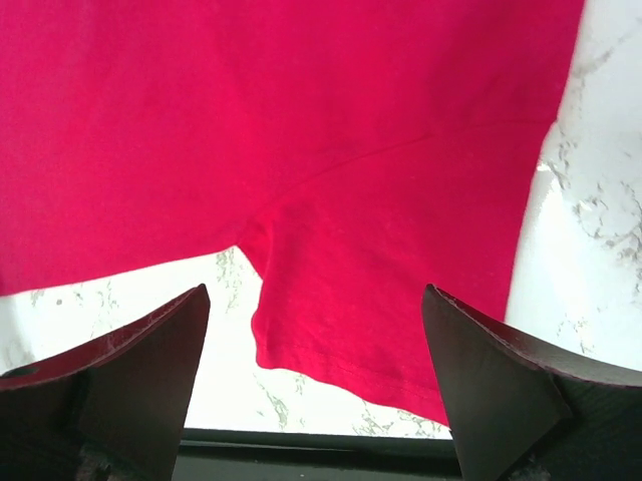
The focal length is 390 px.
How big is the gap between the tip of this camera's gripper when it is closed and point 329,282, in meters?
0.117

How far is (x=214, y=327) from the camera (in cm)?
32.0

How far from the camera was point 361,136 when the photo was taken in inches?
9.19

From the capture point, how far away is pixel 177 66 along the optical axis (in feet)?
0.911

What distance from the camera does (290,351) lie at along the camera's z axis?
291 millimetres

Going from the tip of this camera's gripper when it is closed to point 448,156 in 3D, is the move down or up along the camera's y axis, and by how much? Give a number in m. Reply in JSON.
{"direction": "up", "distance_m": 0.068}

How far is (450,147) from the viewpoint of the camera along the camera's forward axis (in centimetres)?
21.6

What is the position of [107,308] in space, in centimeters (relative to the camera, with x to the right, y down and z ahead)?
(-20.2, 6.4, 37.2)

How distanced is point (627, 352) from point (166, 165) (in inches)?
12.53

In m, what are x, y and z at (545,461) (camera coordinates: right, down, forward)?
(0.041, 0.040, 0.071)

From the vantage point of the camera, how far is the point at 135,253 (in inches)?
13.33

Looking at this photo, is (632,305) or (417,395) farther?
(417,395)

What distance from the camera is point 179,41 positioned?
27.2cm

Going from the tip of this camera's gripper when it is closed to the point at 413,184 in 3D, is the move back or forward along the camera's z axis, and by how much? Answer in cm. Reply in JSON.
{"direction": "forward", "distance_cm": 7.9}

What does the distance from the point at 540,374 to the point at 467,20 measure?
0.624ft

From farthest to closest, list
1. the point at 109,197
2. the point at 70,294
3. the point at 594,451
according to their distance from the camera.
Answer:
the point at 70,294
the point at 109,197
the point at 594,451

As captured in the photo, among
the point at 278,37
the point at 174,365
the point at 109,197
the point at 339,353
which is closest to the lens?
the point at 174,365

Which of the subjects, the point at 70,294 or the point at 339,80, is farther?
the point at 70,294

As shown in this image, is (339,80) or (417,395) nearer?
(339,80)

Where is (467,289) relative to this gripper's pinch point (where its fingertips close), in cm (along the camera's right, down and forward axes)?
(8.9, 0.7, 8.0)

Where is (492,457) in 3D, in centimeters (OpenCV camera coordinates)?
(4.1, 5.1, 9.1)

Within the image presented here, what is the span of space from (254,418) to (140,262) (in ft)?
0.539

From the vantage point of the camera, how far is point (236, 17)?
0.250 meters

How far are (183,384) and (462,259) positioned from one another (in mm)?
168

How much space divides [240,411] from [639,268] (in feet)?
0.965

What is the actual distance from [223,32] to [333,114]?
0.097 m

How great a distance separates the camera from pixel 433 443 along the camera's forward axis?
262mm
